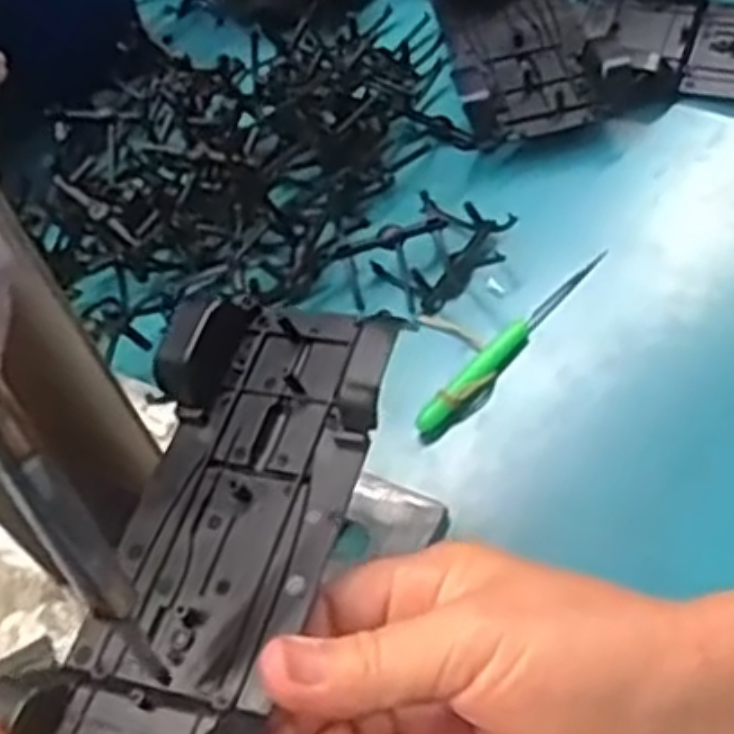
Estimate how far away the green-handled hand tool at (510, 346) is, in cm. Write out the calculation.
Edges: (418, 436), (607, 251)
Real span parallel to the image plane: about 11.0 cm
Apparent span = sqrt((607 - 418)^2 + (436 - 251)^2) = 264 px
Focal length: about 1060 px
Distance = focal length * real span / apparent span = 1060 * 11.0 / 264 = 44.2 cm
